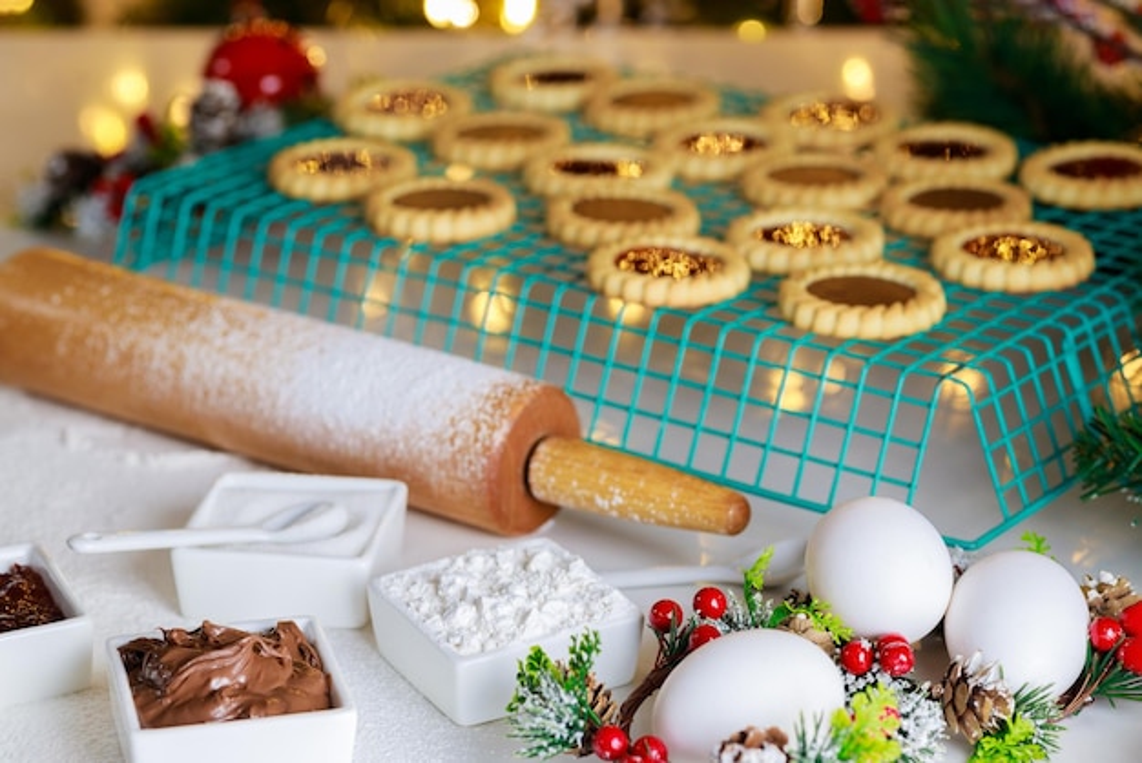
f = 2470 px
will need to grip the red ornament ball seen at (x=263, y=62), how wide is it
Answer: 5.4 cm
Looking at the white egg seen at (x=880, y=568), how wide is it?
Answer: 4.2 cm
The white egg seen at (x=880, y=568) and the jam-filled cookie seen at (x=1015, y=258): which of them is farther from the lens?
Answer: The jam-filled cookie
How far away from the viewer does the square white bowl seen at (x=508, y=641) sit?
Answer: 78.8 cm
Tell me the actual length of the square white bowl seen at (x=508, y=641).
Answer: 8.5 cm
what length is the jam-filled cookie seen at (x=1015, y=258)
Answer: 6.5 cm
